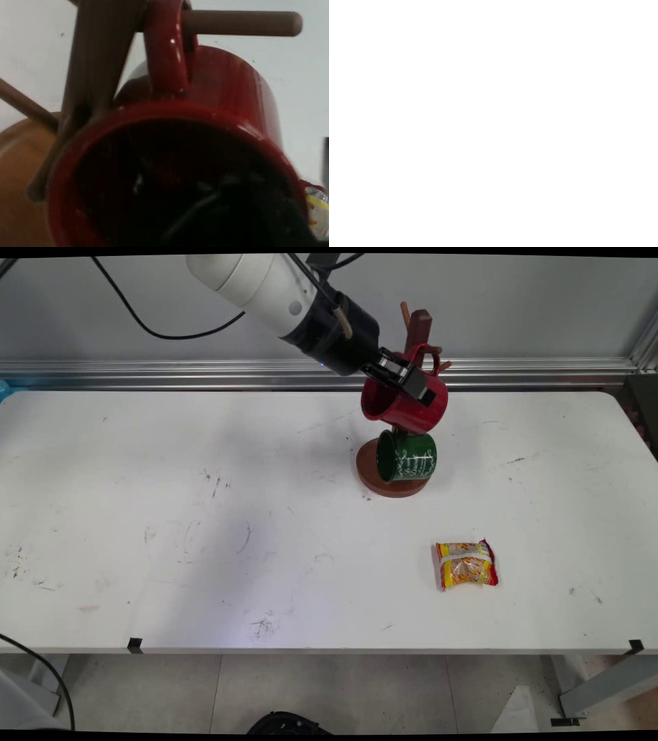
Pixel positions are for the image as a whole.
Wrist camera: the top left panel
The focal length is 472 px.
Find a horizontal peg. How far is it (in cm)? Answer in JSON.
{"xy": [241, 22], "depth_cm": 17.4}
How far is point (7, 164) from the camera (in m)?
0.389
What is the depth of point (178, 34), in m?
0.164
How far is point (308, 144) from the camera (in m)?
0.517
